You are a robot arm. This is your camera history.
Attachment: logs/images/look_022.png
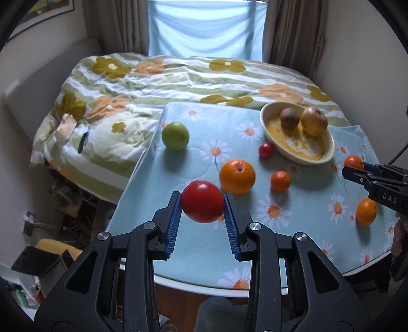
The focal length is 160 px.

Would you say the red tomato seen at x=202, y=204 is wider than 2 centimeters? Yes
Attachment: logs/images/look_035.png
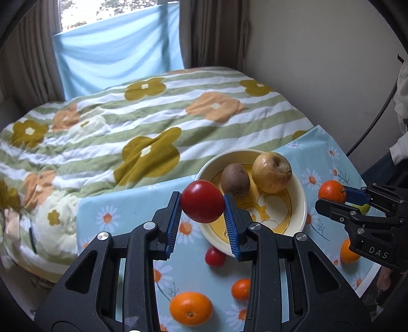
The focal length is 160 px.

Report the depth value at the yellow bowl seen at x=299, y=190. 24.5 centimeters
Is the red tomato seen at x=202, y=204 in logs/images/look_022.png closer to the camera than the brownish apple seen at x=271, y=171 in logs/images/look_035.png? Yes
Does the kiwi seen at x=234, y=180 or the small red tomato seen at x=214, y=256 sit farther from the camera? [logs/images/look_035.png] The kiwi
